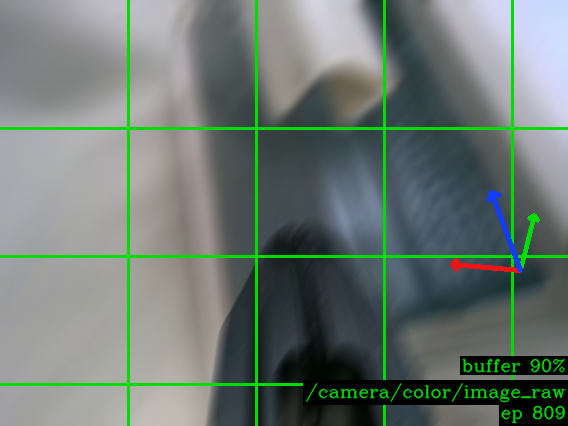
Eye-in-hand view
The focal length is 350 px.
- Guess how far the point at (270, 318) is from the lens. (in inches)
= 2.4
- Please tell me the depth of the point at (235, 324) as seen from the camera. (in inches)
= 2.6
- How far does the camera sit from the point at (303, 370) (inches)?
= 2.3
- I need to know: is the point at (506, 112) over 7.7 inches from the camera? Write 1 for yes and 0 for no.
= 0
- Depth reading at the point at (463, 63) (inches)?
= 4.4
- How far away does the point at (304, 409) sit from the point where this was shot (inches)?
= 2.5
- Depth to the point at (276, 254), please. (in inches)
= 3.1
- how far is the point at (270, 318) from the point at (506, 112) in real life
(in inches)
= 3.7
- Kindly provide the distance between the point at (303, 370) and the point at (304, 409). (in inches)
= 0.4
